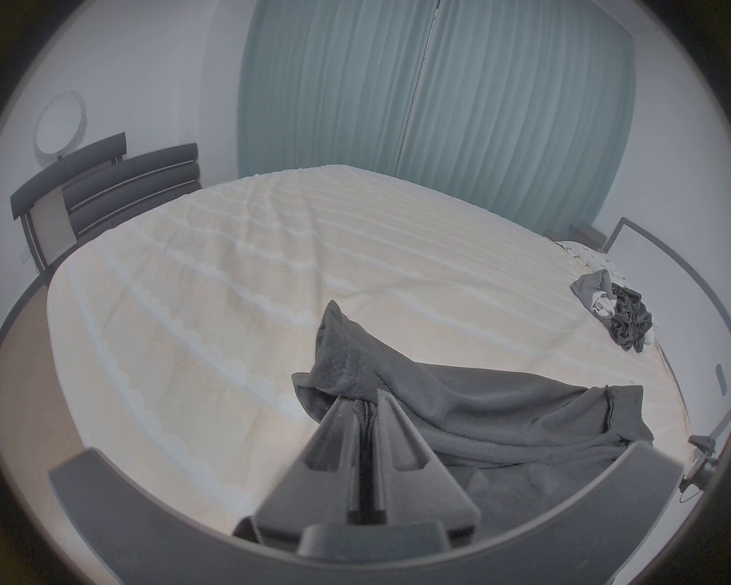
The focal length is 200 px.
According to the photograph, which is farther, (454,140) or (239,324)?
(454,140)

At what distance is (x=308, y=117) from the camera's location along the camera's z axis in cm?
124.7

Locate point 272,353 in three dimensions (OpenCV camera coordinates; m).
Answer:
(-0.077, 0.051, 0.153)

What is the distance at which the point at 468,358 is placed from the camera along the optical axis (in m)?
0.189

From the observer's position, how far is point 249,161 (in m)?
1.613

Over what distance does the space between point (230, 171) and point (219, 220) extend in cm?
206.3

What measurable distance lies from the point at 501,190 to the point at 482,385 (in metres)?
1.594

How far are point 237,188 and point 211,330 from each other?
1.640 feet

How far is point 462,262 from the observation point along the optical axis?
361 mm

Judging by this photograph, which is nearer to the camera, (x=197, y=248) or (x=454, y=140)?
(x=197, y=248)

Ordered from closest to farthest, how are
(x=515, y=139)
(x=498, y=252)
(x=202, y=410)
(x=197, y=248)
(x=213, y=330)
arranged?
(x=202, y=410), (x=213, y=330), (x=197, y=248), (x=498, y=252), (x=515, y=139)

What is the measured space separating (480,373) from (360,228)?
315 mm

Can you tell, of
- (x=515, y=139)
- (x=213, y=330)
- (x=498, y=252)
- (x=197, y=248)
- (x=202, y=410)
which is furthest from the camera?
(x=515, y=139)

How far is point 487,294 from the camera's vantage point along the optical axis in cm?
29.1

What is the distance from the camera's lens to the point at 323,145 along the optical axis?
1.374 meters

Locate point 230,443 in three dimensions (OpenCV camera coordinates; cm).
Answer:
(-8.7, 9.9, 9.4)

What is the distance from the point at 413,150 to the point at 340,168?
63.5 centimetres

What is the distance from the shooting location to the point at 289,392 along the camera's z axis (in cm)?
13.2

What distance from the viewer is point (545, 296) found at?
34.3 cm

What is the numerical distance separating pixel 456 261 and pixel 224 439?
41.0 cm

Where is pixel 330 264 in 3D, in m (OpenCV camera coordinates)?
(-0.046, -0.038, 0.264)

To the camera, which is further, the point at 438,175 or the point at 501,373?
the point at 438,175

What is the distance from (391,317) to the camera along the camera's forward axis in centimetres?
21.1
